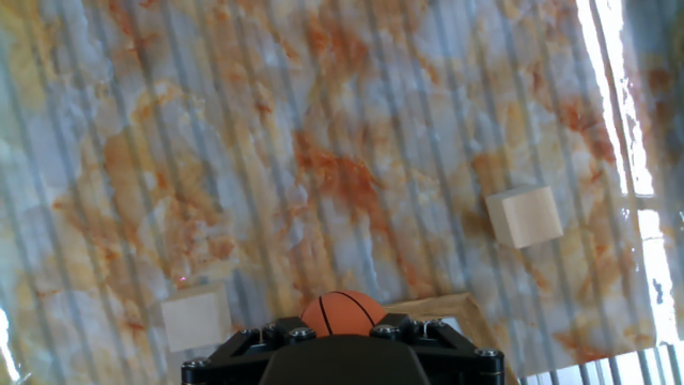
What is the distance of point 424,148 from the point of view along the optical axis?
0.605 m

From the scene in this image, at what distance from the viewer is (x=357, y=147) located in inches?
23.69

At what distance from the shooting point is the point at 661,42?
614 millimetres

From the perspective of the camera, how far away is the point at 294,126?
59.7 cm

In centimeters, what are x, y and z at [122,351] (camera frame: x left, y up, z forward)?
(27.8, -18.8, 60.2)

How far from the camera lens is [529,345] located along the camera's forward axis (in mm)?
628

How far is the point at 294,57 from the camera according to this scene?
1.943 feet

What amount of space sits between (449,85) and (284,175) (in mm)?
234

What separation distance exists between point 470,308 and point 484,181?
0.160m

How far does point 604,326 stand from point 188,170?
0.568 meters

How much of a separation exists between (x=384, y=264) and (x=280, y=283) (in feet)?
0.437

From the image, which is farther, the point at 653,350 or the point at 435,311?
the point at 653,350

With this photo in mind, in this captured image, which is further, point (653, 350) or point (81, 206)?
point (653, 350)

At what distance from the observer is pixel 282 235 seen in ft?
1.981

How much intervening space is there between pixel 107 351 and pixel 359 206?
361 millimetres

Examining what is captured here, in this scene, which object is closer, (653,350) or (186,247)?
(186,247)

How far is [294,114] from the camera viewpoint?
0.596 meters

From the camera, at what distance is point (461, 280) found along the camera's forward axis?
618 millimetres

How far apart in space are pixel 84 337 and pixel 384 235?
0.391 m

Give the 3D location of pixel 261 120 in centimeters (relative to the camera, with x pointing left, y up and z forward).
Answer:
(10.5, 9.8, 59.4)

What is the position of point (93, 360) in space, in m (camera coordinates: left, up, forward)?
(0.314, -0.200, 0.601)
